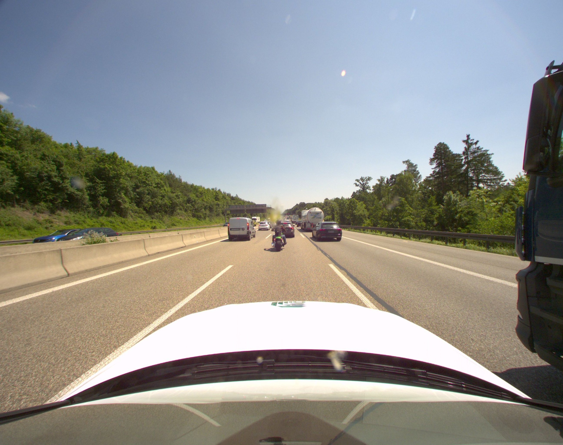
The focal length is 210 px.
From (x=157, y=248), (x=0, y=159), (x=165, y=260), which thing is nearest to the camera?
(x=165, y=260)

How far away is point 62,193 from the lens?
3350 cm

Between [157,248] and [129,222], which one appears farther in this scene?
[129,222]

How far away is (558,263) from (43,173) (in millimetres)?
48045

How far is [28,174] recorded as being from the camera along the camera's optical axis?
28.9 m

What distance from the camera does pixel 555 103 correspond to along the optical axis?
58.3 inches

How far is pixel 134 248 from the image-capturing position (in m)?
9.15

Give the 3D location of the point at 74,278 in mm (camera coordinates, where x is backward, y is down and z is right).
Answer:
(-5981, 1615, -5989)

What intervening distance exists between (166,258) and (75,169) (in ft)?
143

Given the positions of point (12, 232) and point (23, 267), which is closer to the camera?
point (23, 267)

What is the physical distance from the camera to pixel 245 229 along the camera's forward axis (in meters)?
16.4

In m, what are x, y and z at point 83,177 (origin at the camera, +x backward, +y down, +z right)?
(-39.31, -7.99, -37.61)

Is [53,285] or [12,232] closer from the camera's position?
[53,285]

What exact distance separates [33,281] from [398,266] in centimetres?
1021

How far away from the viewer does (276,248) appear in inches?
418

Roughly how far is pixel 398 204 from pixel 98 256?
1876 inches

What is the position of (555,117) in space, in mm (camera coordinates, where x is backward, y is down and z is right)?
(-1573, -767, 2019)

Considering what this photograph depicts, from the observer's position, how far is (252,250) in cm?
1112

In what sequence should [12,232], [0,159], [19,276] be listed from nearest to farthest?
[19,276]
[12,232]
[0,159]

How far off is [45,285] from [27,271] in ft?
1.92

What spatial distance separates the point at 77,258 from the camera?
6663 millimetres

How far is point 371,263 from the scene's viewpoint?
7.36 m

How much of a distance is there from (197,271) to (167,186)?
231 ft
